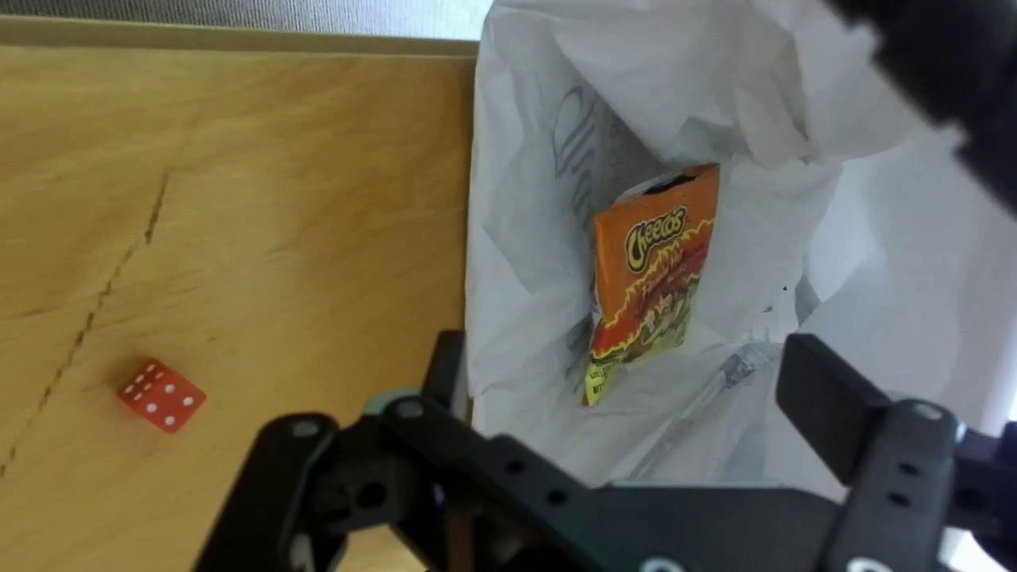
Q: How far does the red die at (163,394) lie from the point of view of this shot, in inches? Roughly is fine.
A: 7 in
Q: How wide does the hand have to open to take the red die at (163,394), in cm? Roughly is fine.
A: 2 cm
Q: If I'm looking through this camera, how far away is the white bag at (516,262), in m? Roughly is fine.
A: 0.29 m
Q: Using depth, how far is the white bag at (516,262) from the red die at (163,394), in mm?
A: 164 mm
